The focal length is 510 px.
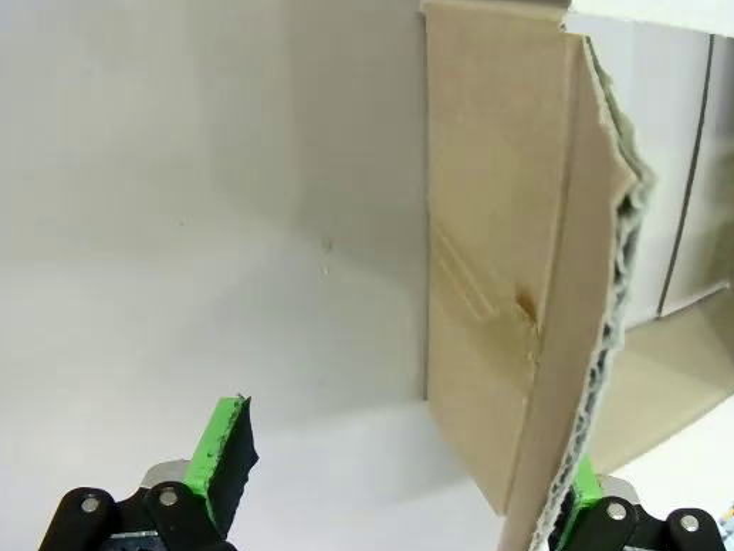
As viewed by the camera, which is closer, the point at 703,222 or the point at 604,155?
the point at 604,155

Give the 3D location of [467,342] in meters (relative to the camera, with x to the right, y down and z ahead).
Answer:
(0.047, 0.031, 0.235)

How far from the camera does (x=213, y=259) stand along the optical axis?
242 millimetres

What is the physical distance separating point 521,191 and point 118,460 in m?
0.27

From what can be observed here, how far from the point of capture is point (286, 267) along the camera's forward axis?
258 mm

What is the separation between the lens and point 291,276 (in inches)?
10.30

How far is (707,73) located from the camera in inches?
11.48

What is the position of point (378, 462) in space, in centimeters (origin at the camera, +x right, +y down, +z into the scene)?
(0.9, 13.6, 35.9)

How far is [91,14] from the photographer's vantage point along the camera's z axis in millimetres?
170

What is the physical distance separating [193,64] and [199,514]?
0.18 meters

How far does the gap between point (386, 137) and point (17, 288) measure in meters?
0.20

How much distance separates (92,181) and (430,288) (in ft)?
0.60

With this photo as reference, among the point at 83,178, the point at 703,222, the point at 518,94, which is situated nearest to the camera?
the point at 518,94

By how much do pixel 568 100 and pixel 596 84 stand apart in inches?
0.54

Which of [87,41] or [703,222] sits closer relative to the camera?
[87,41]

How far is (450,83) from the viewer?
201 millimetres

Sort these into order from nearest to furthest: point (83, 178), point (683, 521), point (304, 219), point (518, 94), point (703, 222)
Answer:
point (683, 521), point (518, 94), point (83, 178), point (304, 219), point (703, 222)

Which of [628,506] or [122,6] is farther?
[122,6]

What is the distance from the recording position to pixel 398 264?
0.924 ft

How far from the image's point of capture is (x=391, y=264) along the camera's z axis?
0.917 ft

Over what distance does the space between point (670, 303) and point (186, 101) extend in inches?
15.55

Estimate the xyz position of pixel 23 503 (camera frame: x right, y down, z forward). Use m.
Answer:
(-0.229, 0.151, 0.267)

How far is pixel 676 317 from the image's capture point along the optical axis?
38.5 cm
